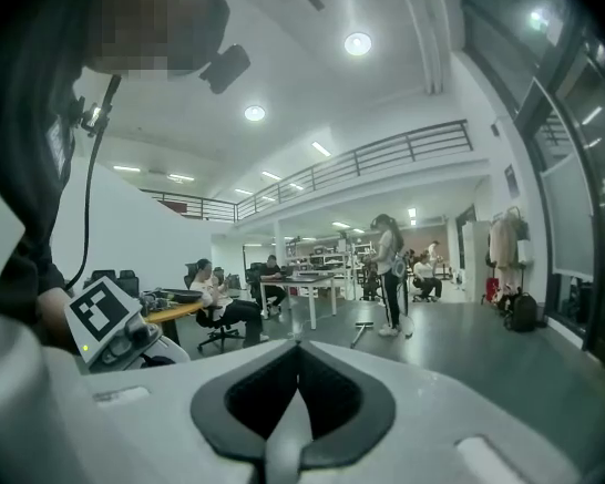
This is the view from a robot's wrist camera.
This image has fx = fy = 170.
- depth to the spot at (331, 115): 411 cm
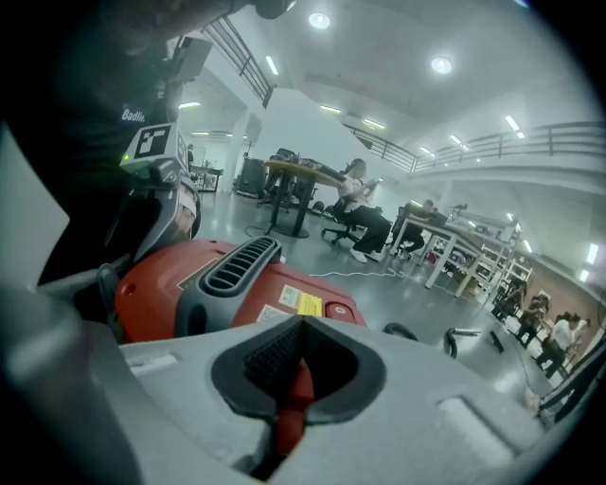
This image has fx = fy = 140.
- depth to the spot at (310, 242): 160 cm
